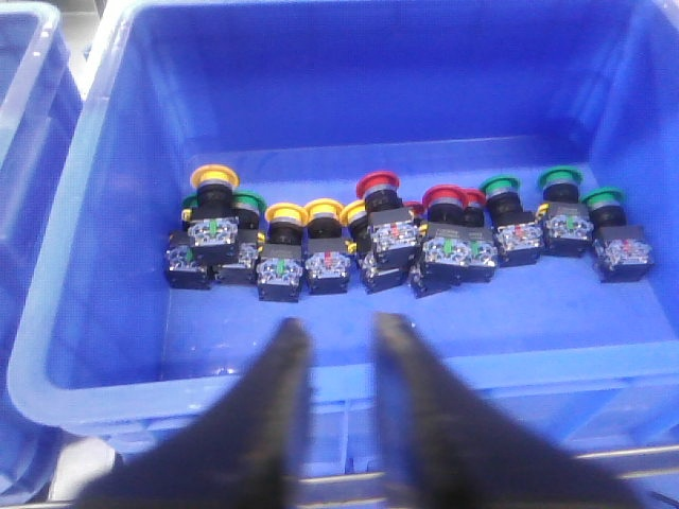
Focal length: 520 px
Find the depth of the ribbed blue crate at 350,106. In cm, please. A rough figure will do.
Depth: 49 cm.
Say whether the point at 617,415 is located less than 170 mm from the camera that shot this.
No.
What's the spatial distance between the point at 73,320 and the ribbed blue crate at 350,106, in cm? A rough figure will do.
Close to 32 cm.
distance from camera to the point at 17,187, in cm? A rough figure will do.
Around 32 cm.
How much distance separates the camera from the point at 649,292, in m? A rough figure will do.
0.43 m.
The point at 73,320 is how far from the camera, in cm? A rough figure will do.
Close to 26 cm.
